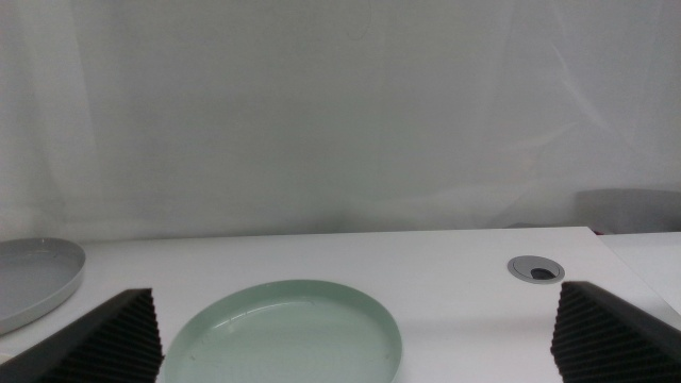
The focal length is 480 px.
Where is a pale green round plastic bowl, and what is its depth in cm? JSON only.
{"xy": [296, 331], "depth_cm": 42.6}
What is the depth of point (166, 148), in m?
0.573
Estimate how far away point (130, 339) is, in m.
0.103
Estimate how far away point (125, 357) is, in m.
0.100
